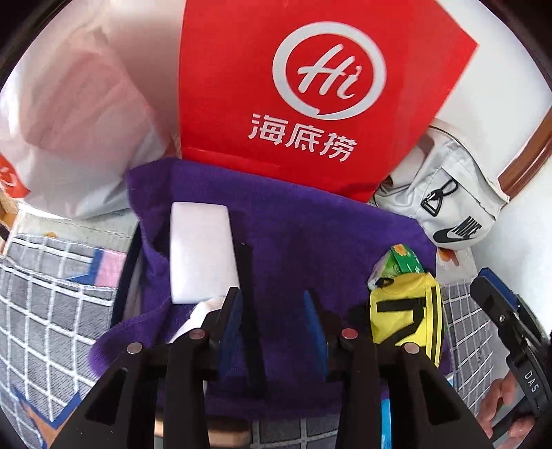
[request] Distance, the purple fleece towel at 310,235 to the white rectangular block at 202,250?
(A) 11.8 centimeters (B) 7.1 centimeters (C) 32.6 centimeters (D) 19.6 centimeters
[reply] A
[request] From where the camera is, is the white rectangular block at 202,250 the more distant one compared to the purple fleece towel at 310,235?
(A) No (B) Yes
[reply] A
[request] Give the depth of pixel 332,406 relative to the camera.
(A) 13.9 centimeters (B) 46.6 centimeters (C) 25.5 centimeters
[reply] A
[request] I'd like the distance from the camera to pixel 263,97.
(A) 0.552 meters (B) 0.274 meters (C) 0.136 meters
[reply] C
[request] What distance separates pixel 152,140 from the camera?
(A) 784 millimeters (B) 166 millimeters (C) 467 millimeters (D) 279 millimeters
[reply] B
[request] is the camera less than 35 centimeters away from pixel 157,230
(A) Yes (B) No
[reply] A
